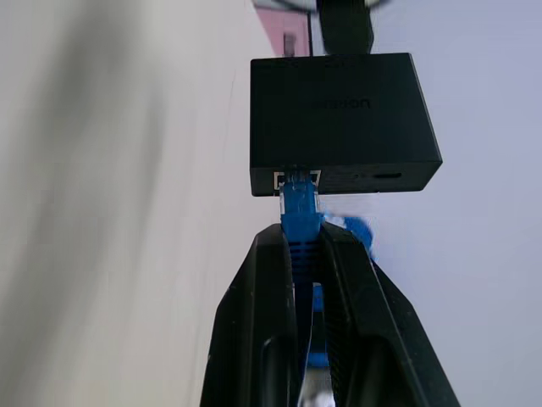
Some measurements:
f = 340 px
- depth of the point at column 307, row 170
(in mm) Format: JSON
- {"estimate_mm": 94}
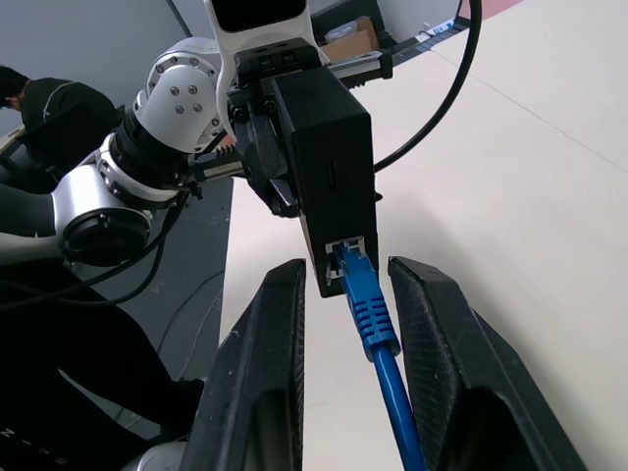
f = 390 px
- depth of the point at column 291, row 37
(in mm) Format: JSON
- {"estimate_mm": 174}
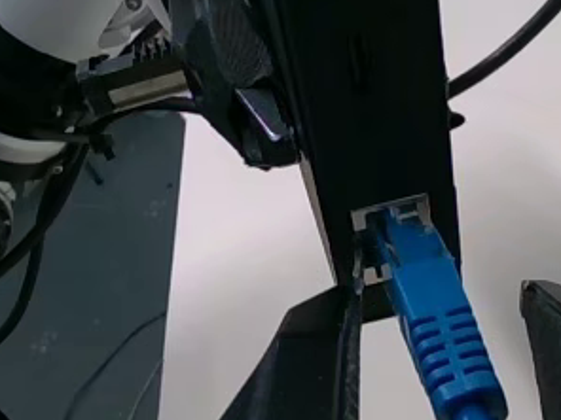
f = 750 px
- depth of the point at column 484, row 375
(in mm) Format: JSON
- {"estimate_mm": 88}
